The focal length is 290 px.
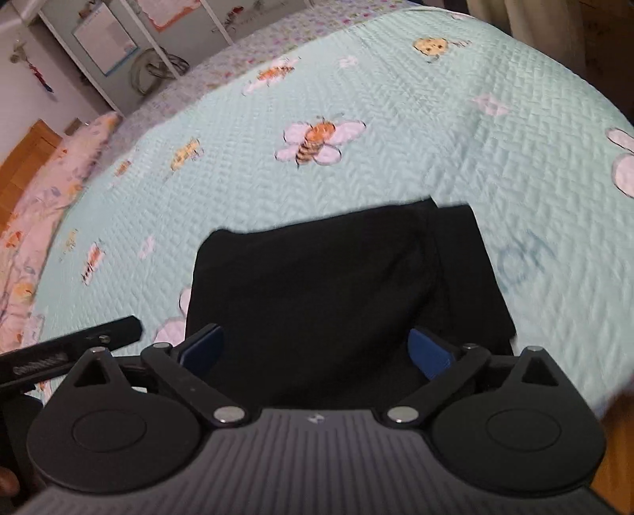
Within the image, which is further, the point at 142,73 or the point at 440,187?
the point at 142,73

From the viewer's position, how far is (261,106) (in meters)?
0.589

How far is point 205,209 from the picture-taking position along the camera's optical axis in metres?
0.458

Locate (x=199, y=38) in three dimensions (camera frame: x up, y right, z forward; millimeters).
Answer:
(1884, -1014, 1845)

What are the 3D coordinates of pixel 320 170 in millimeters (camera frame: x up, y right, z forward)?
(121, 2, 394)

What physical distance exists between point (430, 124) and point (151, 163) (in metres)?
0.716

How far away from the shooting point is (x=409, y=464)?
0.043 meters

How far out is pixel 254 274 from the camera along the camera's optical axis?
32.9 centimetres

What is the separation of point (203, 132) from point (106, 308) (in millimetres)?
471

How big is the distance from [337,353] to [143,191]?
2.085 ft

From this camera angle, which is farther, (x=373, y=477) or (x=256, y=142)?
(x=256, y=142)

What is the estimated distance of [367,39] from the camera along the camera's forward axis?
615mm

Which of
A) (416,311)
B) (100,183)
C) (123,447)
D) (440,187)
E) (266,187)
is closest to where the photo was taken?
(123,447)

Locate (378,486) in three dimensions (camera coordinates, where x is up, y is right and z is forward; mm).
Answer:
(-39, 10, 39)

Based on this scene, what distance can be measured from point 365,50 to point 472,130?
424 mm

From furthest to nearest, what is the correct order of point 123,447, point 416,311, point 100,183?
point 100,183 → point 416,311 → point 123,447

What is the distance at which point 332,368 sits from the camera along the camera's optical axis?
242 millimetres

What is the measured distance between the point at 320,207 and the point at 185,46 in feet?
8.530

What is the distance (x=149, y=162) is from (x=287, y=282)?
2.244 ft

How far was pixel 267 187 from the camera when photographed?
41.9 centimetres

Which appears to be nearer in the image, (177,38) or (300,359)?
(300,359)

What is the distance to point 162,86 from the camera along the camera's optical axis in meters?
2.108

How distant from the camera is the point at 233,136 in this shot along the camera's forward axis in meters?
0.562
